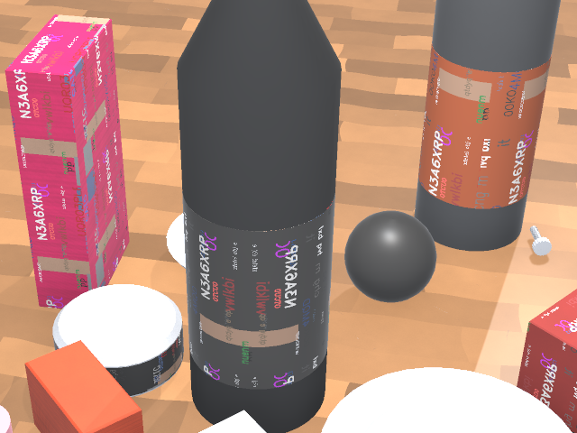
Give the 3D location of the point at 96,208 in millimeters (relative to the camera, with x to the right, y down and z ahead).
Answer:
(-135, -5, 723)

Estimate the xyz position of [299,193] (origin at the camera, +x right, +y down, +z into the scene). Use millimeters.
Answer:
(6, -12, 554)

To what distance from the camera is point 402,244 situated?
0.721m

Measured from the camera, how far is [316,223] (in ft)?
1.885

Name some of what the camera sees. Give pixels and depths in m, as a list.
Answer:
- box [70,156]: 0.673 m
- bolt [540,243]: 0.807 m

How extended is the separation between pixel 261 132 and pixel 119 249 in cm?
29.8

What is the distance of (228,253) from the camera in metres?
0.571

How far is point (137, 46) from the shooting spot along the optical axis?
1131 millimetres

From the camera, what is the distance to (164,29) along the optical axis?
117.2 cm

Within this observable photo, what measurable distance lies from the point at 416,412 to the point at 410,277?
0.347 feet

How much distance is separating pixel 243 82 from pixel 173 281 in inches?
11.50

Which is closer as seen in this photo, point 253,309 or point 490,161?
point 253,309

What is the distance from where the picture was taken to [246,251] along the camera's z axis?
56.8 centimetres

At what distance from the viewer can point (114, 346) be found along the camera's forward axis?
661mm

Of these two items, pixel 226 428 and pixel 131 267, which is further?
pixel 131 267

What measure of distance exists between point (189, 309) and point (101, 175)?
5.93 inches

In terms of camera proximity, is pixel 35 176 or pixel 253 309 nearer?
pixel 253 309

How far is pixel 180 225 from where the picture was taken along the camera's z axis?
0.807m
